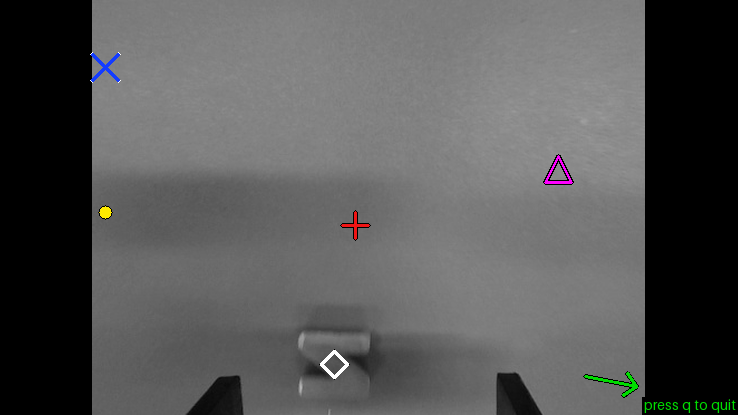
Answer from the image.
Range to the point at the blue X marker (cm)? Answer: 19.0 centimetres
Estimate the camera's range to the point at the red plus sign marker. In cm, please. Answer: 18.8 centimetres
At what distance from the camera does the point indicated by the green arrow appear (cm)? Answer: 18.3 centimetres
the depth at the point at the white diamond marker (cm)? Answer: 18.6 centimetres
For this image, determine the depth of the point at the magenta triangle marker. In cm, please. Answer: 17.8 centimetres
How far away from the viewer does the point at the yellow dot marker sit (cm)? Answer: 19.6 centimetres
